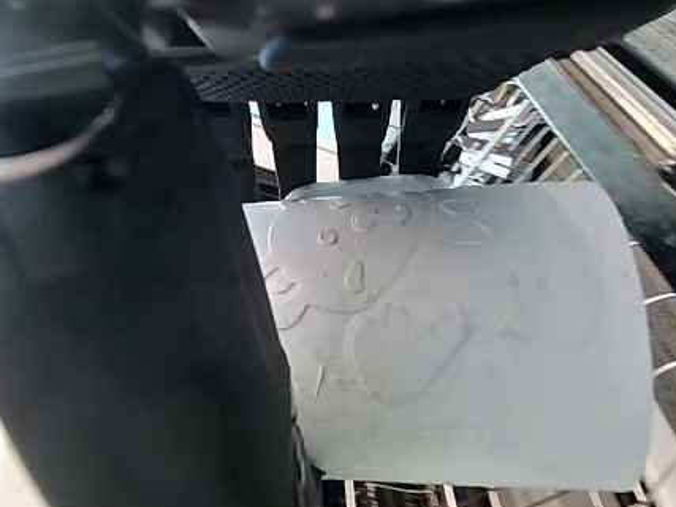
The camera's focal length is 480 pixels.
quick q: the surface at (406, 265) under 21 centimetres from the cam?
Yes.
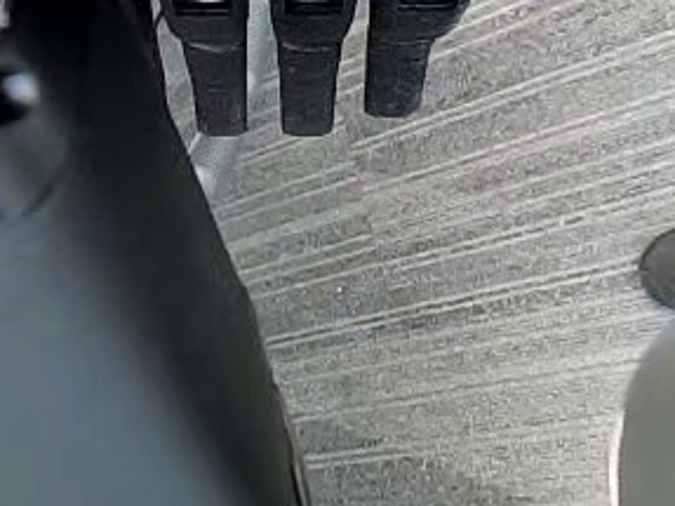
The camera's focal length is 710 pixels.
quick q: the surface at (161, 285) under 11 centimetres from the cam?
Yes.
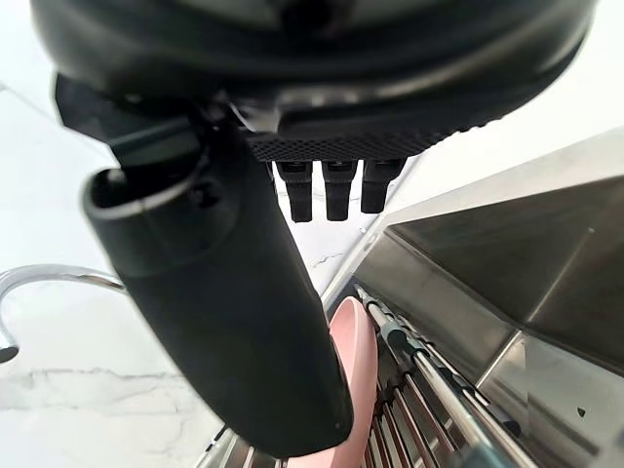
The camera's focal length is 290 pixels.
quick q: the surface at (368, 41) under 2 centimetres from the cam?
No.
